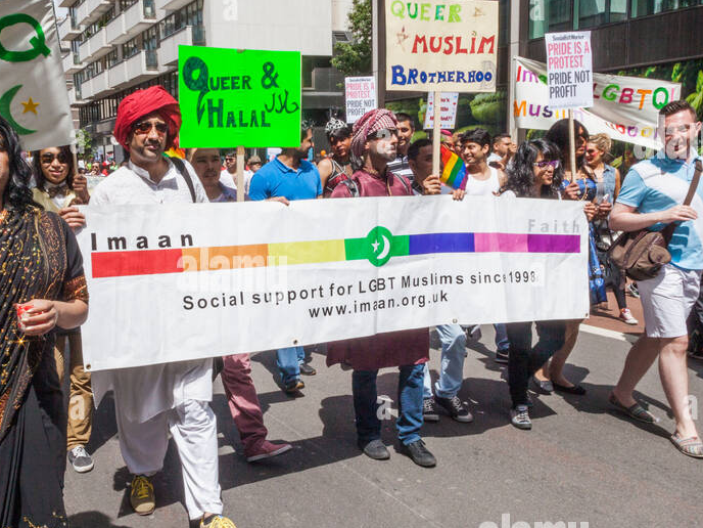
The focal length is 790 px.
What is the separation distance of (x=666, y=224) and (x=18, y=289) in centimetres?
394

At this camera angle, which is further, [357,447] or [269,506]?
[357,447]

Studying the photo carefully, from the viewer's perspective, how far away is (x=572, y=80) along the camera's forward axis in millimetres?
8156

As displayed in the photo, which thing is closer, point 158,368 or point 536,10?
point 158,368

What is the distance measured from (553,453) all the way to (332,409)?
1.59m

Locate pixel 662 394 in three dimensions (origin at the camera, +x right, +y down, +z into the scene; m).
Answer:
(2.27, 0.98, 6.22)

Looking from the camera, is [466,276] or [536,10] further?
[536,10]

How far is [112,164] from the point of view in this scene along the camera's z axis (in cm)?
3457

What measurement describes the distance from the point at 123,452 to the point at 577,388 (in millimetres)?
3681

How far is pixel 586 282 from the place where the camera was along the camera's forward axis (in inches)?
219

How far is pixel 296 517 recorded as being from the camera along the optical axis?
12.9ft

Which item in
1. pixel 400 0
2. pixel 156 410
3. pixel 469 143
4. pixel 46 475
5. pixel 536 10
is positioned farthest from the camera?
pixel 536 10

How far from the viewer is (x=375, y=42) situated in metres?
27.3

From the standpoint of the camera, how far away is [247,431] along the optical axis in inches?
186

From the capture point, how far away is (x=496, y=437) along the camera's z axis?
5234mm

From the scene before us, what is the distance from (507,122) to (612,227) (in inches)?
630

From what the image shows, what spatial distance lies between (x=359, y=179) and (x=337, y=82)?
35214 mm

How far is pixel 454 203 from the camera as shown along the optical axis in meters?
4.94

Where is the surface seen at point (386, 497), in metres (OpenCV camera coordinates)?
(0.18, 1.25, 4.23)

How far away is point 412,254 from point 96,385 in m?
1.98

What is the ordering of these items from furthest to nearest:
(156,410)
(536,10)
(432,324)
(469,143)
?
(536,10) > (469,143) > (432,324) > (156,410)

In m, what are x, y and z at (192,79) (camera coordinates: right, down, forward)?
(-0.97, -1.11, 4.80)

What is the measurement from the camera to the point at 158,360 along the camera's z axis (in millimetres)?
3796
